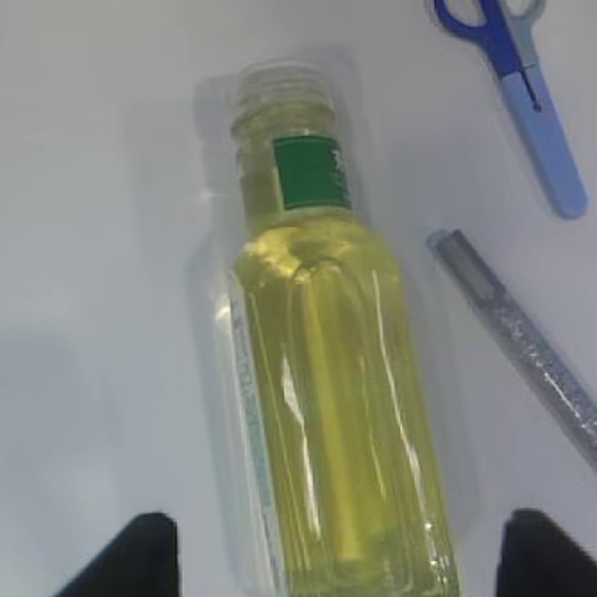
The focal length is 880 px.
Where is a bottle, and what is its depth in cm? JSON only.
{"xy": [342, 433], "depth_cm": 29.2}
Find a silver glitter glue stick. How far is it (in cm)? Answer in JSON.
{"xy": [508, 324], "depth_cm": 35.5}
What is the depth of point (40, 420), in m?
0.333
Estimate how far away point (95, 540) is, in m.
0.329
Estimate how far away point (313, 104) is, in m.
0.319
